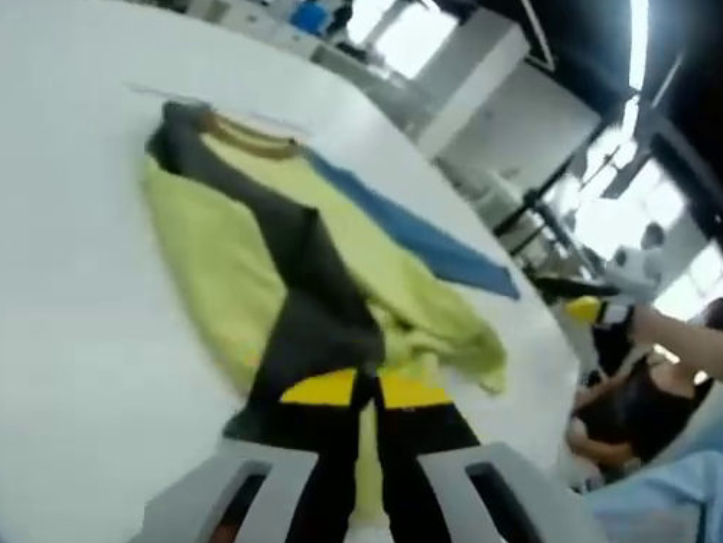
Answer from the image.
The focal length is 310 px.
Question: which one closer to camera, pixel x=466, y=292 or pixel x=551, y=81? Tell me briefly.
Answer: Comparing pixel x=466, y=292 with pixel x=551, y=81, the nearer to the camera is pixel x=466, y=292.

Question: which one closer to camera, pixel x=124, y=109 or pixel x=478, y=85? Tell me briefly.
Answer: Comparing pixel x=124, y=109 with pixel x=478, y=85, the nearer to the camera is pixel x=124, y=109.

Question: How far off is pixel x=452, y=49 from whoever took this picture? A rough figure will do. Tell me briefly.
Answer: From the lens, pixel x=452, y=49 is about 3.5m away.

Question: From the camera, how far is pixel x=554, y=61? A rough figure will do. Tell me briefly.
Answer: The camera is separated from pixel x=554, y=61 by 3.2m.

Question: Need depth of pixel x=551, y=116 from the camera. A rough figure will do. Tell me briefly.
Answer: From the viewpoint of this photo, pixel x=551, y=116 is 3.7m away.

